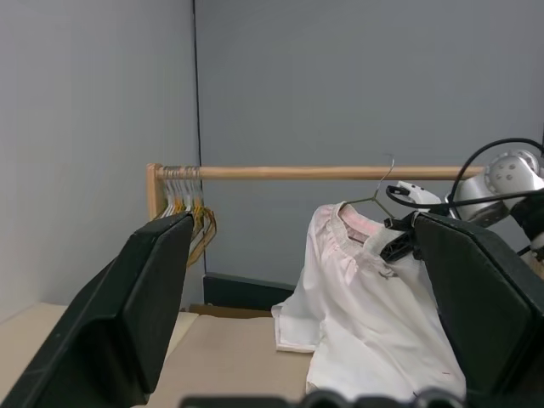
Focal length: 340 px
**Farther one, the wooden rod seen at 297,172 or the surface at 324,365?**
wooden rod seen at 297,172

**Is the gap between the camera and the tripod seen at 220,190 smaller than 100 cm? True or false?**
no tripod in view

